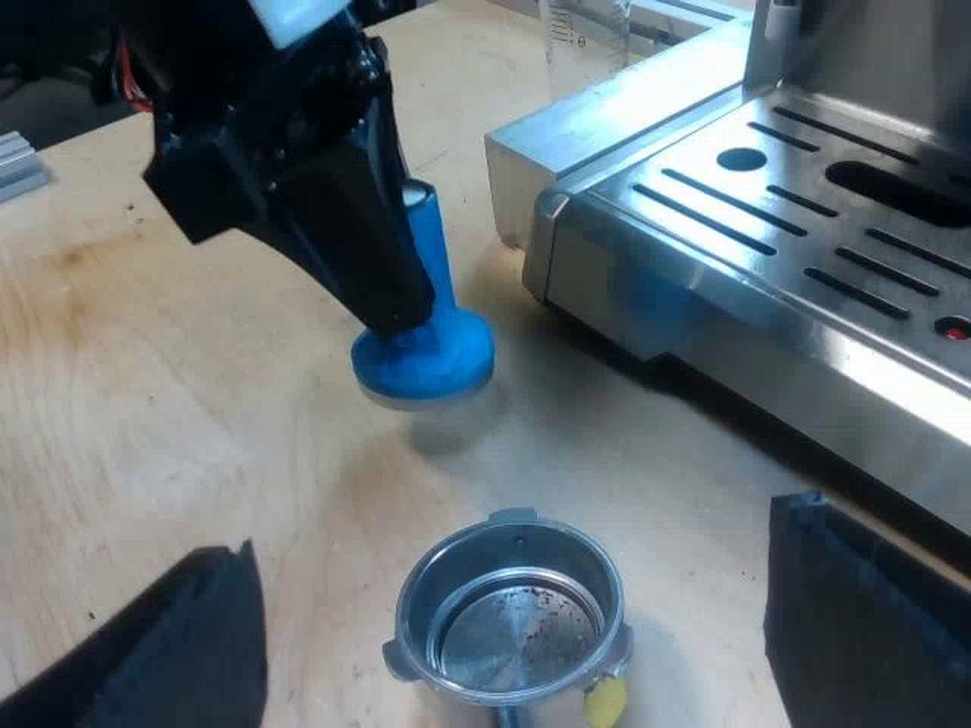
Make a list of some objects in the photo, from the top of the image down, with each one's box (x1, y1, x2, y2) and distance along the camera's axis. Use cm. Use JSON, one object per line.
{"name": "clear measuring cup", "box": [540, 0, 631, 99], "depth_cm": 47.2}
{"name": "silver espresso machine", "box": [486, 0, 971, 534], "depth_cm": 33.0}

